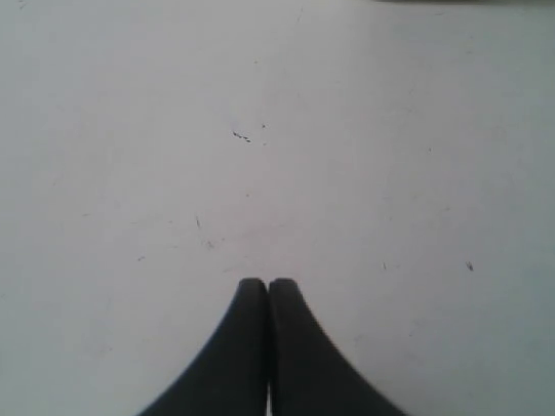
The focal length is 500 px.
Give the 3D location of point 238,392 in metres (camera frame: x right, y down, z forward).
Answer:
(-0.006, 0.026, 0.073)

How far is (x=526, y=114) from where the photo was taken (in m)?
0.324

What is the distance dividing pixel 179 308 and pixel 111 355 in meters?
0.035

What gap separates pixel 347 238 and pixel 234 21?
8.95 inches

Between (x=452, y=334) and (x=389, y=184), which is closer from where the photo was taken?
(x=452, y=334)

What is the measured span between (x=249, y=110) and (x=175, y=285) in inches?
5.35

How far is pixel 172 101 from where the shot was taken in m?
0.340

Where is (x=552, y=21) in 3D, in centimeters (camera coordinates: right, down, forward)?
(20.9, -14.3, 38.8)

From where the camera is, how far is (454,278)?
0.820 ft

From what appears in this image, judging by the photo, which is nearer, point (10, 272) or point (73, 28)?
point (10, 272)

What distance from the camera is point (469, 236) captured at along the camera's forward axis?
266 mm

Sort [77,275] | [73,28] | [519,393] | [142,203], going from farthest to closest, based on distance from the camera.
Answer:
1. [73,28]
2. [142,203]
3. [77,275]
4. [519,393]

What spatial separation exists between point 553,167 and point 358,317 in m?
0.151

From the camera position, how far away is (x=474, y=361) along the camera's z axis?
0.224 meters

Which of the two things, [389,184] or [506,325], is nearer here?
[506,325]

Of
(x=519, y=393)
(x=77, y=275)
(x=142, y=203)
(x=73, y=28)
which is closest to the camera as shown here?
(x=519, y=393)

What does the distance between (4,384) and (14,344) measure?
0.059 feet

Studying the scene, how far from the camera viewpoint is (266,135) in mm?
316

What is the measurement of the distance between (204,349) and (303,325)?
2.0 cm

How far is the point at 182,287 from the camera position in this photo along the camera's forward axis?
24.9 centimetres

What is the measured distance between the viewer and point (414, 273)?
0.827 ft

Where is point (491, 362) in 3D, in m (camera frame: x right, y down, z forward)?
(0.091, 0.065, 0.224)

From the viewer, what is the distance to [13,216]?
280 millimetres
